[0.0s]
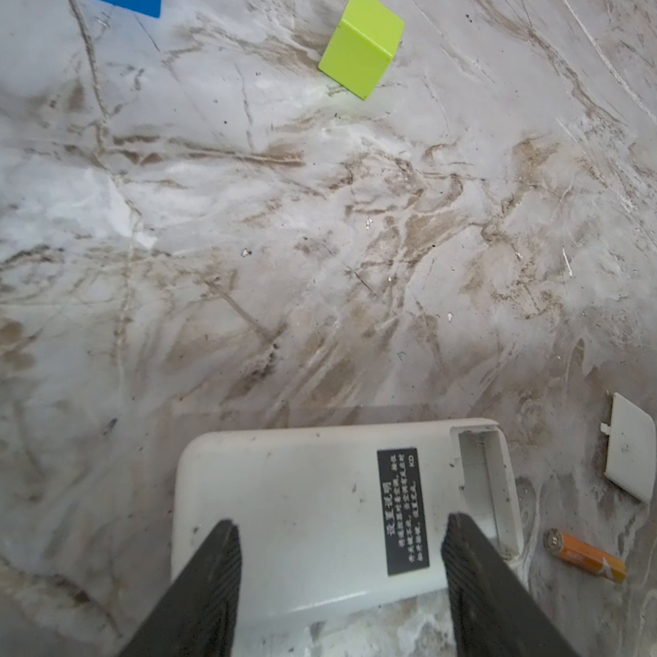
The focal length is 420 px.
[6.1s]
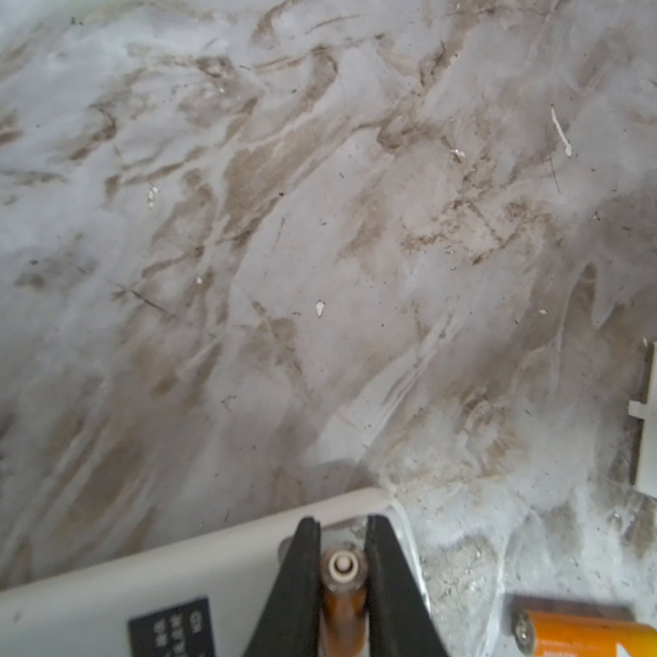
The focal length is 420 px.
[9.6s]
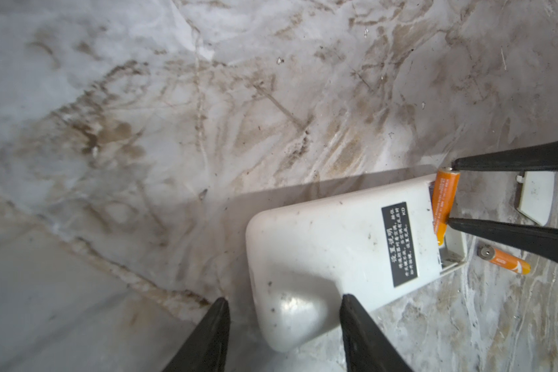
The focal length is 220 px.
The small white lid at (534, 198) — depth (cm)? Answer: 18.0 cm
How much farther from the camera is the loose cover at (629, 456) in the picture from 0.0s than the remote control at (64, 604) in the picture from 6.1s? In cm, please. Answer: 13.6 cm
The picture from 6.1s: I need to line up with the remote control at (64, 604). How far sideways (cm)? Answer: 6.0 cm to the left
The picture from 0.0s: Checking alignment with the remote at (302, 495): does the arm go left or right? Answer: left
